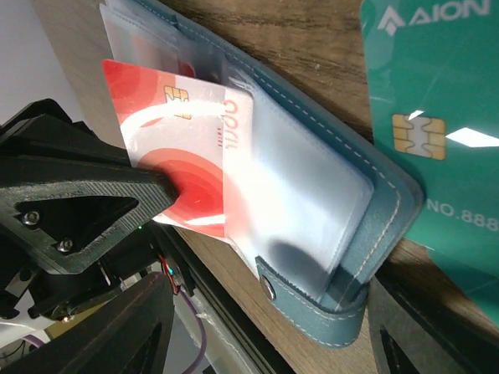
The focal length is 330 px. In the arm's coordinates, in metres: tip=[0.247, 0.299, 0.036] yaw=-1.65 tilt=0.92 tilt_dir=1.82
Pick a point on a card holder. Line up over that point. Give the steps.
Card holder: at (328, 317)
Where the gripper would land: (304, 267)
Gap right in the picture ≈ 0.014 m
Gap up in the picture ≈ -0.008 m
Picture right, in the arm's axes = (cos(yaw), sin(yaw)) = (cos(-1.65), sin(-1.65)) = (-0.079, -0.997)
Picture up, in the arm's axes = (-sin(yaw), cos(yaw)) = (0.997, -0.079)
Move = gap right × picture right + gap up × picture up = 0.014 × (-0.079, -0.997) + (-0.008) × (0.997, -0.079) = (-0.009, -0.013) m
Goal = tip + move = (0.247, 0.299) + (-0.009, -0.013) = (0.238, 0.286) m
Distance to move = √((-0.009)² + (-0.013)²) = 0.016 m
Lined up before moving (within 0.02 m)? 0.016 < 0.02, so yes
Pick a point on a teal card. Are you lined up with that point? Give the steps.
Teal card: at (450, 39)
Where the gripper would land: (304, 267)
Gap right in the picture ≈ 0.015 m
Gap up in the picture ≈ 0.070 m
Picture right, in the arm's axes = (cos(yaw), sin(yaw)) = (cos(-1.65), sin(-1.65)) = (-0.079, -0.997)
Picture up, in the arm's axes = (-sin(yaw), cos(yaw)) = (0.997, -0.079)
Move = gap right × picture right + gap up × picture up = 0.015 × (-0.079, -0.997) + 0.070 × (0.997, -0.079) = (0.069, -0.020) m
Goal = tip + move = (0.247, 0.299) + (0.069, -0.020) = (0.316, 0.279) m
Distance to move = √(0.069² + (-0.020)²) = 0.072 m
Lined up (within 0.02 m)? 0.072 ≥ 0.02, so no
